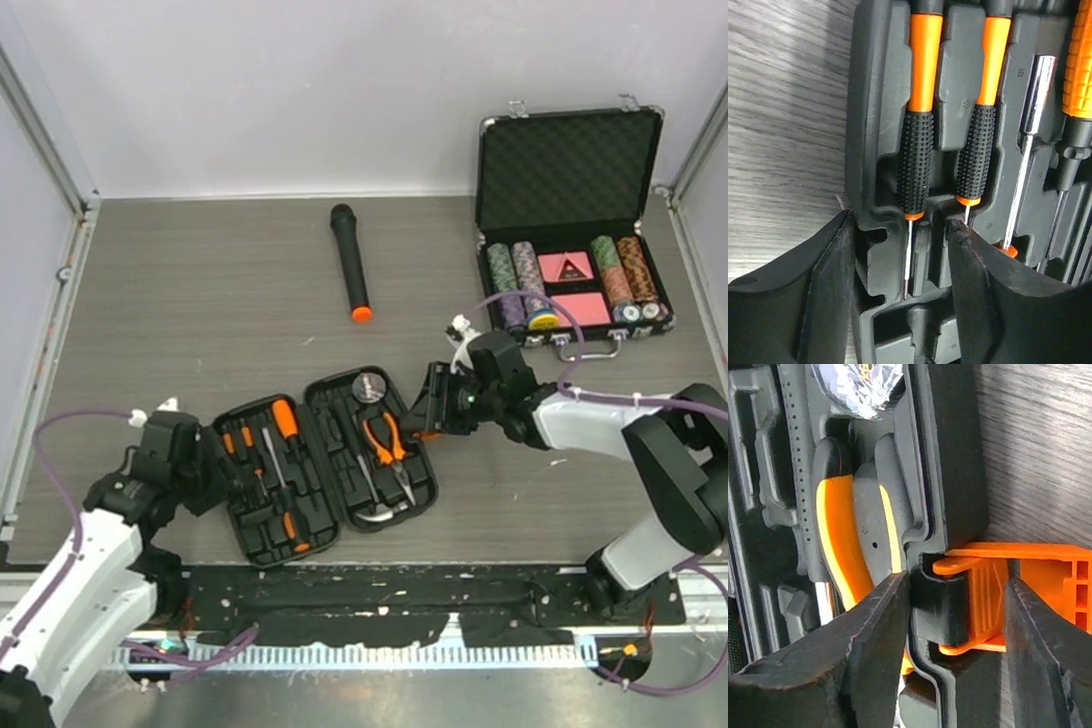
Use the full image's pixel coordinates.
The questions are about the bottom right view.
Query: How far does the surface at (988, 642) lie from the point of view of this shot? Round it.
Result: 15 centimetres
Query: What's the distance from my viewpoint to the surface at (958, 480)? Round it.
Result: 13 centimetres
Query: distance camera the surface at (891, 583)
Round it.
Result: 13 centimetres
Query: If I drew a straight line from the surface at (988, 642) to the surface at (734, 662), how long would it be? Round it.
Result: 22 centimetres
Query: Compute the depth of the surface at (872, 612) in camera coordinates. Round it.
Result: 11 centimetres
Query: Compare the depth of the surface at (800, 489) and the surface at (734, 662); which is closer to the camera?
Result: The surface at (800, 489)
Query: distance the surface at (891, 583) and the surface at (958, 480)
Round it.
Result: 4 centimetres
Query: Depth to the surface at (787, 401), please. Round it.
Result: 19 centimetres
